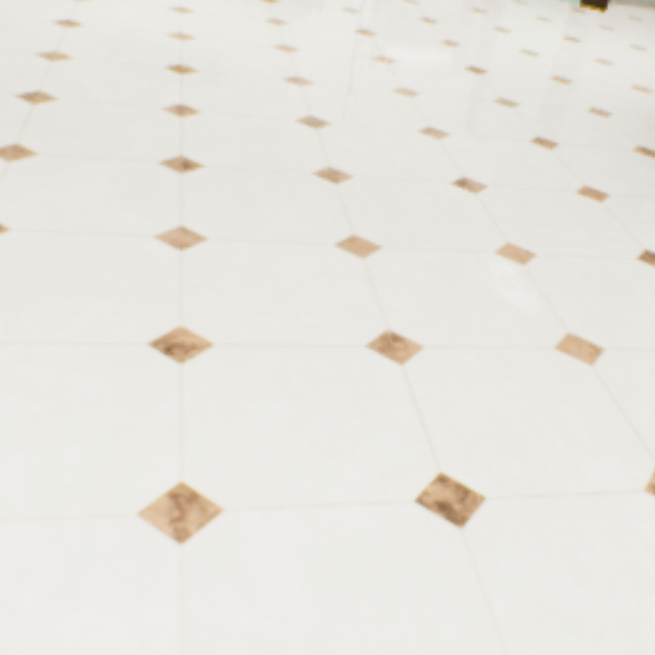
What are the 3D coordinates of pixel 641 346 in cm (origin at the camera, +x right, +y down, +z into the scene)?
(127, 7, 312)

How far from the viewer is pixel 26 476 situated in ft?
7.25

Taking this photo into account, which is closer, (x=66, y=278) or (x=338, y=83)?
(x=66, y=278)

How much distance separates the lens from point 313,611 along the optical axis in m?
1.95

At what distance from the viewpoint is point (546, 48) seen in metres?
7.21

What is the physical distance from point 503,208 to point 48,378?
8.04 feet

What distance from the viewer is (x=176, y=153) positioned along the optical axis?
13.4 ft

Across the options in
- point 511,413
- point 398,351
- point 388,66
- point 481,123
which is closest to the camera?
point 511,413

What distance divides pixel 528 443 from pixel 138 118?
290 centimetres

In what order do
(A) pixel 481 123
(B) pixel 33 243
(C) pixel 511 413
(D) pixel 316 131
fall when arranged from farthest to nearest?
(A) pixel 481 123 > (D) pixel 316 131 > (B) pixel 33 243 > (C) pixel 511 413

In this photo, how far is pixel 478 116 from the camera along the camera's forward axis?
5267 millimetres

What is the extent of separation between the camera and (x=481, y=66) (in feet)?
20.8

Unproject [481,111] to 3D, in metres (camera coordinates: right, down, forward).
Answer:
(1.07, -1.49, 5.36)

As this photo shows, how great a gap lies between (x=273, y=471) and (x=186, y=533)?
1.06 ft

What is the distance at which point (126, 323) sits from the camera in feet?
9.29

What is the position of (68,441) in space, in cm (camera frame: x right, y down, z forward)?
(-71, 32, 234)

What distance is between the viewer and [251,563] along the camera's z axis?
6.71 feet

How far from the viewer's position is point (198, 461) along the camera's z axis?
7.62 feet

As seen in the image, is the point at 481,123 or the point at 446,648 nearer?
the point at 446,648

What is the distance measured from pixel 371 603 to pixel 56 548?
78 cm

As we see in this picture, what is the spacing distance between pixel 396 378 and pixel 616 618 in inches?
41.7

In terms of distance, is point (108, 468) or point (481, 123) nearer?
point (108, 468)

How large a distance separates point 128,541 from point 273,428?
57 cm
